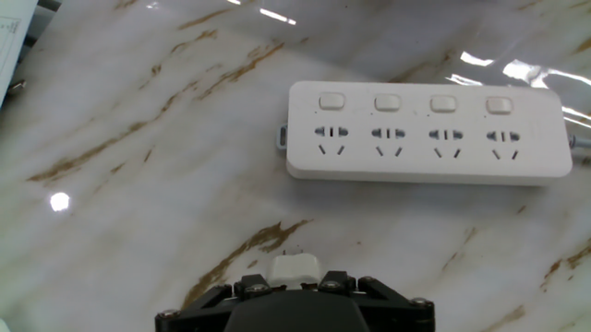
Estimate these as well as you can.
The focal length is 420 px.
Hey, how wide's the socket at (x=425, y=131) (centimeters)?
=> 7.7 cm
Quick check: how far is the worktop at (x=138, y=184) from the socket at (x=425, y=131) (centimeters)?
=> 22.1 cm
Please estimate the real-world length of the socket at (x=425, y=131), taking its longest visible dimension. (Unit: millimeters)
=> 207 mm
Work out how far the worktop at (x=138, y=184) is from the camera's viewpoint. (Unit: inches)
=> 12.7 in
